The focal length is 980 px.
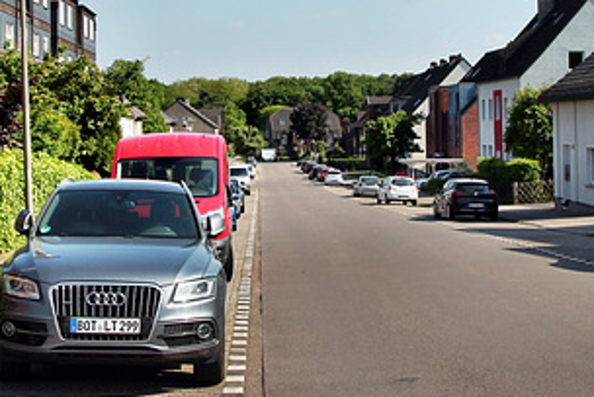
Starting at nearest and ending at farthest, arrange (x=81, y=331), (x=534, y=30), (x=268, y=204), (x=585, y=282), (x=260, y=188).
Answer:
1. (x=81, y=331)
2. (x=585, y=282)
3. (x=268, y=204)
4. (x=534, y=30)
5. (x=260, y=188)

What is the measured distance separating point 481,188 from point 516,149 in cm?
1112

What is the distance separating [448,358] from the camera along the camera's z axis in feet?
29.2

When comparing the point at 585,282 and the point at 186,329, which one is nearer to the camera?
the point at 186,329

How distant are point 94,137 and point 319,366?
24.6m

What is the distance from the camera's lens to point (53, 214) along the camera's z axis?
9.15m

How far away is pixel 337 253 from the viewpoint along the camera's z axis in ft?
67.9

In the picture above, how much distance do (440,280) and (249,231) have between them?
48.3 feet

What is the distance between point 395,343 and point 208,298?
2638 millimetres

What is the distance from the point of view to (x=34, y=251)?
831cm

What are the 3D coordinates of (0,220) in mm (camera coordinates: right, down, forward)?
(-5795, 409, 19252)

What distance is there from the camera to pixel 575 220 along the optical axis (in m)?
32.0

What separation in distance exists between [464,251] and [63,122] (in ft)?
42.2

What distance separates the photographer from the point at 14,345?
25.1 feet

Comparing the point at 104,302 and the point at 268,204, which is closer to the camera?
the point at 104,302

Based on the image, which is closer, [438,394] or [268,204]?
[438,394]

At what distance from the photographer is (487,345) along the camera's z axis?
31.4ft

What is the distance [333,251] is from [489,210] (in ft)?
46.9

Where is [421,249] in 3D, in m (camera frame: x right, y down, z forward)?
(2.69, 1.09, 21.30)

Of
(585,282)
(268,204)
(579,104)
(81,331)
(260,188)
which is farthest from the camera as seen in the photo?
(260,188)

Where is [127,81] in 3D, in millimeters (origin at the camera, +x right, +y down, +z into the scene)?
(-5763, -3998, 33073)

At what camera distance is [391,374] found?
8288mm

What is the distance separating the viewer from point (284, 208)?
4359 cm
